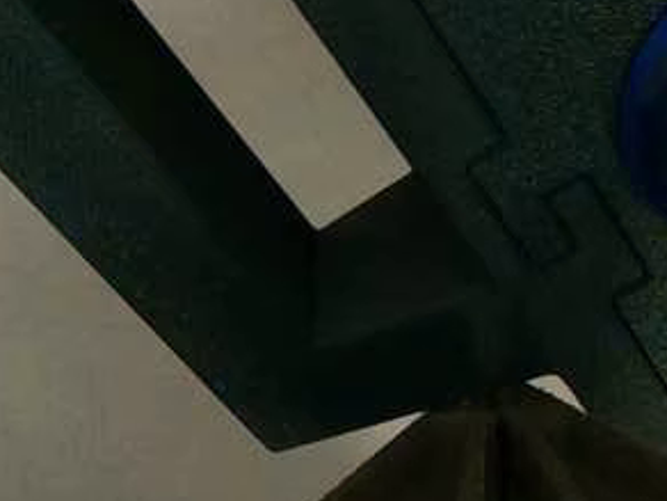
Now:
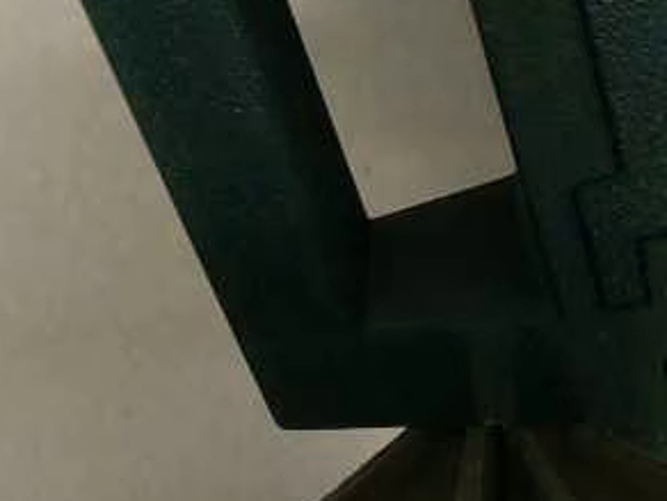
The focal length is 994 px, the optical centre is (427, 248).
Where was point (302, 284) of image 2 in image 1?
moved
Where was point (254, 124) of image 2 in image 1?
moved
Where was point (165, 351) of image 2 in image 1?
out of view
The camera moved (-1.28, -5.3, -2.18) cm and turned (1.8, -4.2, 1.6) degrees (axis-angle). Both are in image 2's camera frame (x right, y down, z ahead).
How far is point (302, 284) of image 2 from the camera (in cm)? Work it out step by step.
Same point in image 1: it moved, so can't triangulate
Estimated depth ≈ 10.6 cm
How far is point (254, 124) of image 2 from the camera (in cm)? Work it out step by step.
Same point in image 1: it moved, so can't triangulate
Estimated depth ≈ 9.7 cm
